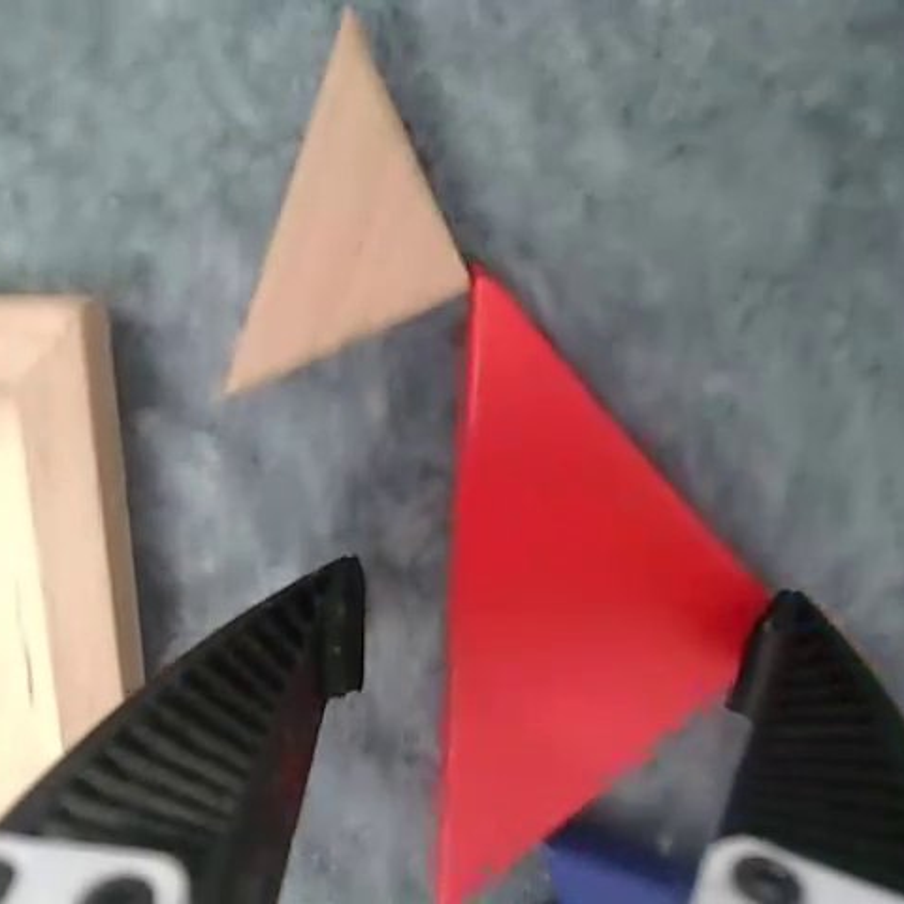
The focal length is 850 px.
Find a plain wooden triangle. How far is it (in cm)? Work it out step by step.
Pixel: (349, 236)
Opposite edges: (285, 201), (462, 259)
Size in pixels = sqrt((462 - 285)^2 + (259 - 201)^2) = 186 px
True size: about 2.4 cm
Distance = focal length * true size / size in pixels = 850 * 2.4 / 186 = 11.0 cm
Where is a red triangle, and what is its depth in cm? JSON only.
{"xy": [560, 582], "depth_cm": 11.8}
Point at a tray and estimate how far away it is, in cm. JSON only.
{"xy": [83, 471], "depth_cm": 11.3}
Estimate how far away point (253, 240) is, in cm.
11.4
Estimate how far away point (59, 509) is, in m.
0.115
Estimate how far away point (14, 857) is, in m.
0.072
